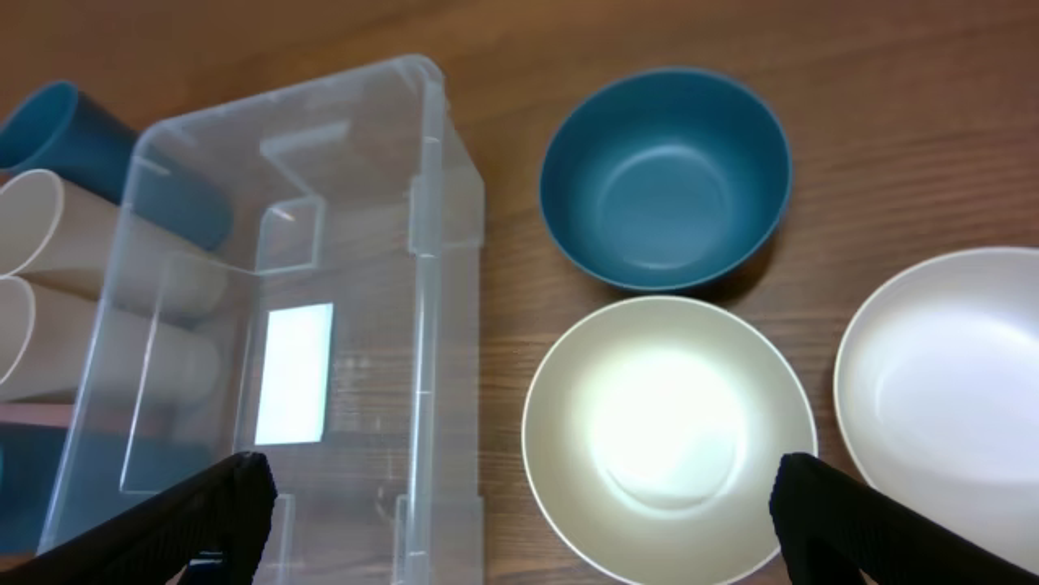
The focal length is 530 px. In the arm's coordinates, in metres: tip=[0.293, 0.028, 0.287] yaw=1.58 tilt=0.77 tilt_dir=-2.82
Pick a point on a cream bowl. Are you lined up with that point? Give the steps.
Cream bowl: pixel (669, 437)
Where the gripper would land if it went straight down: (638, 461)
Error right in the image ~ 0.022 m
Error up in the image ~ 0.015 m
Image right, in the arm's axes = (cos(yaw), sin(yaw)) = (cos(1.58), sin(1.58)) = (-0.009, 1.000)
Image up, in the arm's axes = (-sin(yaw), cos(yaw)) = (-1.000, -0.009)
Move = error right * image right + error up * image up = 0.022 * (-0.009, 1.000) + 0.015 * (-1.000, -0.009) = (-0.015, 0.022) m
Target = tip + move = (0.293, 0.028) + (-0.015, 0.022) = (0.278, 0.050) m
Length of the move = sqrt((-0.015)**2 + 0.022**2) = 0.027 m
Lined up (within 0.02 m)? 0.027 >= 0.02, so no
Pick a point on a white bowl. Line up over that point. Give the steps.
White bowl: pixel (952, 398)
Where the gripper would land if it went straight down: (638, 461)
Error right in the image ~ 0.191 m
Error up in the image ~ 0.037 m
Image right, in the arm's axes = (cos(yaw), sin(yaw)) = (cos(1.58), sin(1.58)) = (-0.009, 1.000)
Image up, in the arm's axes = (-sin(yaw), cos(yaw)) = (-1.000, -0.009)
Move = error right * image right + error up * image up = 0.191 * (-0.009, 1.000) + 0.037 * (-1.000, -0.009) = (-0.039, 0.191) m
Target = tip + move = (0.293, 0.028) + (-0.039, 0.191) = (0.254, 0.219) m
Length of the move = sqrt((-0.039)**2 + 0.191**2) = 0.195 m
Lined up already (within 0.02 m)? 0.195 >= 0.02, so no
